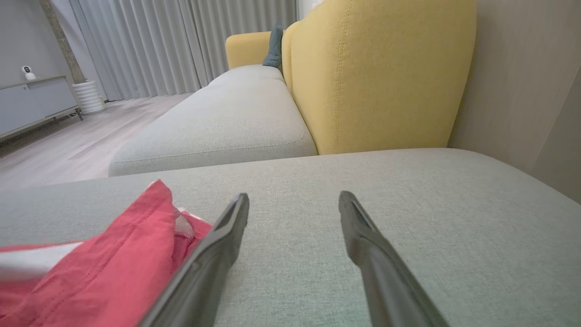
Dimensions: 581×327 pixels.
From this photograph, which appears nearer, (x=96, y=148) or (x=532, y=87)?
(x=532, y=87)

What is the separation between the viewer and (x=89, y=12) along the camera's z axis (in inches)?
110.48

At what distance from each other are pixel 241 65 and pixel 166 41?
147.7cm

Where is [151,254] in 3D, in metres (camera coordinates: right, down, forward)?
(-0.107, 0.056, 0.170)

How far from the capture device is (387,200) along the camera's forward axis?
0.27m

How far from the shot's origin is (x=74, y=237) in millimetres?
247

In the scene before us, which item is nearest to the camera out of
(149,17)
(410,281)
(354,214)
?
(410,281)

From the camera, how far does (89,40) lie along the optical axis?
2.96 metres

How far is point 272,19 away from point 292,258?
12.404 feet

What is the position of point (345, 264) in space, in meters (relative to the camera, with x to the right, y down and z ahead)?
(0.048, 0.072, 0.196)

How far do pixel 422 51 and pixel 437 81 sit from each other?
0.07 meters

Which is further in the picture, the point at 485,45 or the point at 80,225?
the point at 485,45

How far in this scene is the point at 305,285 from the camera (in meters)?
0.18

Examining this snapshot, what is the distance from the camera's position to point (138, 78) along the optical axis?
328.7 centimetres

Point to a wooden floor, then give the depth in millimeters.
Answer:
[68,136], 2016 millimeters

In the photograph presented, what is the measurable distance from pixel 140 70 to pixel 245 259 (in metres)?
4.12

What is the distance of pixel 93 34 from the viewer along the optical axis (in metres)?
2.93

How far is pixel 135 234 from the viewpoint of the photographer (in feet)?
0.58
